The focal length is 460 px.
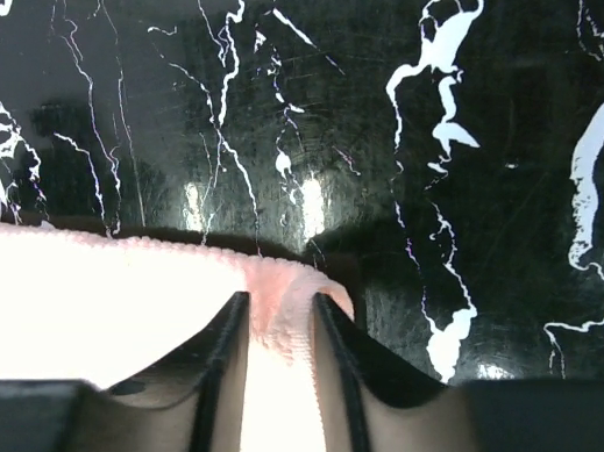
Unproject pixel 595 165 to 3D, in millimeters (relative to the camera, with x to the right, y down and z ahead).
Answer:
(81, -17, 128)

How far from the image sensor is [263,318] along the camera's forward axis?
153 mm

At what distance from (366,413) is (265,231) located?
0.116 m

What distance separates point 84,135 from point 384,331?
150mm

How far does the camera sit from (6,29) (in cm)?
19.8

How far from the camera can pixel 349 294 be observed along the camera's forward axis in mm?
165

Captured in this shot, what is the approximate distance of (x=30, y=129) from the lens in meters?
0.207

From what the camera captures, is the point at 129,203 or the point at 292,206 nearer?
the point at 292,206

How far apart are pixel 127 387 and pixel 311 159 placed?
0.104 meters

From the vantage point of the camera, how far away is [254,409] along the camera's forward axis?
0.537 ft

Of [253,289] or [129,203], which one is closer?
[253,289]

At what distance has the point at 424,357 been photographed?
0.525 feet

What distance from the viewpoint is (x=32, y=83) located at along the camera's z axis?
0.200 metres

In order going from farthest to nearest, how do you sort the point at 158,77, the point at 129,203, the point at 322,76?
the point at 129,203 → the point at 158,77 → the point at 322,76

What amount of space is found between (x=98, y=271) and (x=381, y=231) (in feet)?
0.380

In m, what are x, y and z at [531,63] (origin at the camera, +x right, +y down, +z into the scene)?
(0.063, -0.045, 0.128)

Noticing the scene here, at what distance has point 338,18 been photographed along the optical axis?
144 mm

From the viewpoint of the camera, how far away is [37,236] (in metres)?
0.199

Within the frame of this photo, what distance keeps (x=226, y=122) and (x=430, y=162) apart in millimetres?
74

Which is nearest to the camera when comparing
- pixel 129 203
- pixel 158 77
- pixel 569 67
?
pixel 569 67

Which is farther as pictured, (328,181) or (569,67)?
(328,181)

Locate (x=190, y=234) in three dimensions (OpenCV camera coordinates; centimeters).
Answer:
(-4.6, 0.3, 18.6)
